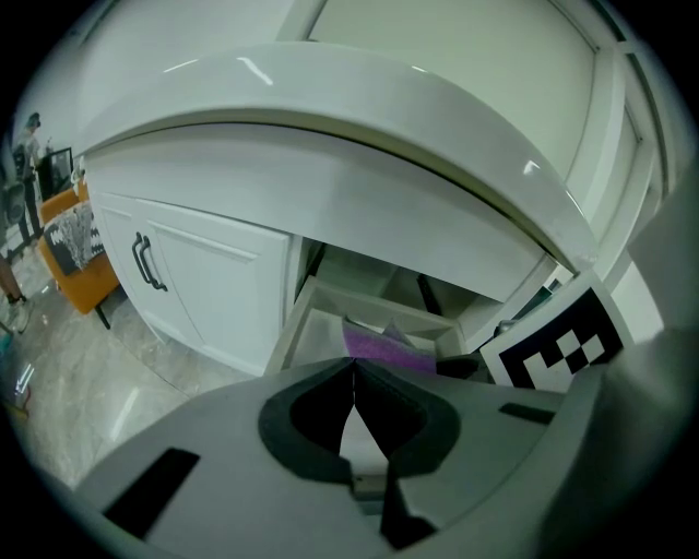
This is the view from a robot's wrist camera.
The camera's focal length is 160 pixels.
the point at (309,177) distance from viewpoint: 4.6 in
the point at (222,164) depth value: 4.3 in
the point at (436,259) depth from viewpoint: 6.0 in
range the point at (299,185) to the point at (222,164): 3.2 in
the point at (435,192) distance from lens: 4.5 in
